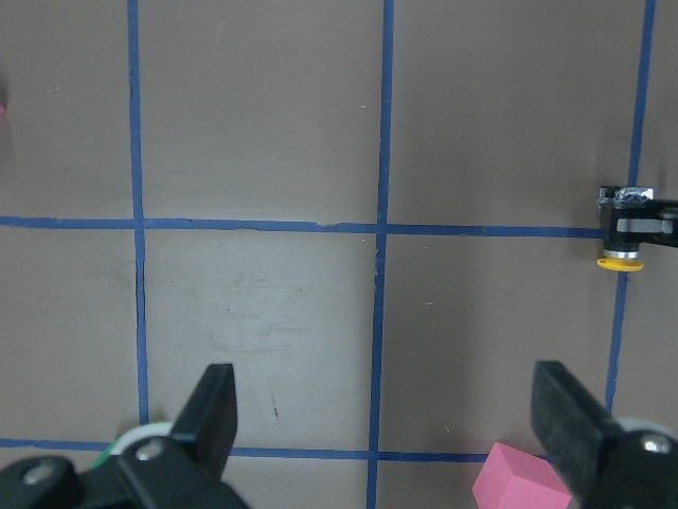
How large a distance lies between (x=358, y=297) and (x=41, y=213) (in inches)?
12.58

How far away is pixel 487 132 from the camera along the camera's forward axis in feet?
1.532

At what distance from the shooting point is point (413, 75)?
46.1 centimetres

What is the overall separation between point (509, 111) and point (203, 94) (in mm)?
287

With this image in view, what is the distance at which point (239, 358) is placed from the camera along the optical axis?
499 mm

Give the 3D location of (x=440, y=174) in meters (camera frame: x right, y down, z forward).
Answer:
(0.088, -0.074, 0.472)

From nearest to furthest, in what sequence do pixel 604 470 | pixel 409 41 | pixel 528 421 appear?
pixel 604 470 < pixel 409 41 < pixel 528 421

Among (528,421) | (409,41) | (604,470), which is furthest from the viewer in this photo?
(528,421)

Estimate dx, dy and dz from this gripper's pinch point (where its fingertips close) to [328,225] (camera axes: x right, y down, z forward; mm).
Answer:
(-30, -65, 321)

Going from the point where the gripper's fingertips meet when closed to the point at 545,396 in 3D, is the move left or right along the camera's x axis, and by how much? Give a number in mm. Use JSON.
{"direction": "right", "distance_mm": 42}

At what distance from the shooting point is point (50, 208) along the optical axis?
0.480m

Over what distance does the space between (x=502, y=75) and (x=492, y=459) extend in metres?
0.373

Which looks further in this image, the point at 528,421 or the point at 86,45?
the point at 528,421

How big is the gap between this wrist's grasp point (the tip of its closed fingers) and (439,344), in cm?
34.9

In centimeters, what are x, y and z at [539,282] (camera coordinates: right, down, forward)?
(18.8, 2.9, 48.5)

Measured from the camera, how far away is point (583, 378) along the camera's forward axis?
1.633ft

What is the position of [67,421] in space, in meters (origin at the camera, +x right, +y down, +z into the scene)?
(-0.290, 0.174, 0.510)

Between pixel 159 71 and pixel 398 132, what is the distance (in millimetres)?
231

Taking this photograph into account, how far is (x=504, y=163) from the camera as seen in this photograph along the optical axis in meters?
0.471

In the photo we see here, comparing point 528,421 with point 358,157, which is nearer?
point 358,157

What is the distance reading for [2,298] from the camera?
0.493m

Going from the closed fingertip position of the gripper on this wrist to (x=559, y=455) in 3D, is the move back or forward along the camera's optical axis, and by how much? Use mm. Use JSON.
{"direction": "back", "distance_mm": 34}

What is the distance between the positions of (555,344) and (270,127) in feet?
1.150

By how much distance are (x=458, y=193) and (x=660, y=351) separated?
26.0cm

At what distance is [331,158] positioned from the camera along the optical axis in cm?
47.2

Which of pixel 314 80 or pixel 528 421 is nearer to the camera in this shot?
pixel 314 80

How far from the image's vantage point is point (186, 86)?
0.464 m
